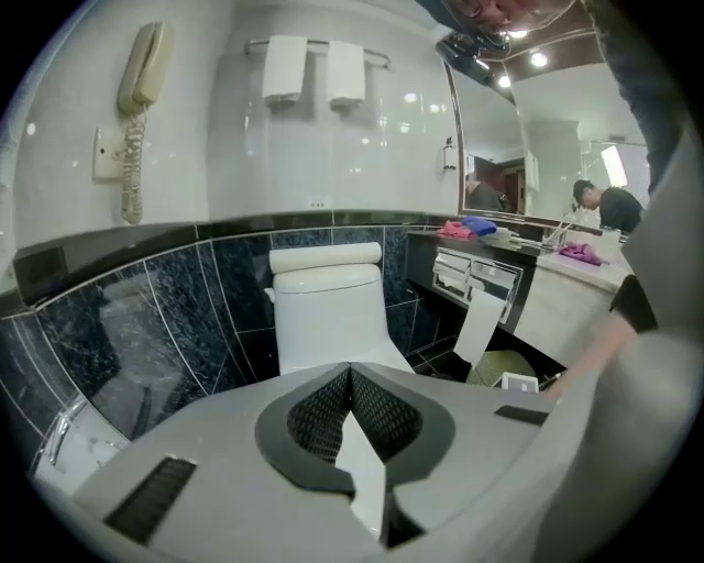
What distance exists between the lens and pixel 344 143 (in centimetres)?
52.6

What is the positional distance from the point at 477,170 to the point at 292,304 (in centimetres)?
110.7

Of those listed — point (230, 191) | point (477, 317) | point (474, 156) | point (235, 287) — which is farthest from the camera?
point (474, 156)

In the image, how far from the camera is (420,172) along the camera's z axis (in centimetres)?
65.0

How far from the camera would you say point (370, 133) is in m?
0.535

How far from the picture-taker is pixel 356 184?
593mm

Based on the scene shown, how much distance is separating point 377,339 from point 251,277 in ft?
1.754

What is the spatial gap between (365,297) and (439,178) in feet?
2.281

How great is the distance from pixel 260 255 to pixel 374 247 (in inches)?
17.05

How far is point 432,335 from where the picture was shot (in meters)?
1.048

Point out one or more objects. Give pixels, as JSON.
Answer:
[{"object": "phone", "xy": [142, 70]}]

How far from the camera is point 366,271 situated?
554mm

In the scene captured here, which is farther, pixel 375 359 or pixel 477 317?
pixel 375 359

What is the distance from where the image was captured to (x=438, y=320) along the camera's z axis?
101.1cm

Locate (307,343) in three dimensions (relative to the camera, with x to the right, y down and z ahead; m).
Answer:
(-0.134, 0.213, 0.513)

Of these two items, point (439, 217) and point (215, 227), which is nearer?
point (215, 227)

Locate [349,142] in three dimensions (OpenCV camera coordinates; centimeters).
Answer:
(0.2, -51.9, 52.9)

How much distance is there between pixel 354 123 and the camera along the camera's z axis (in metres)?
0.506
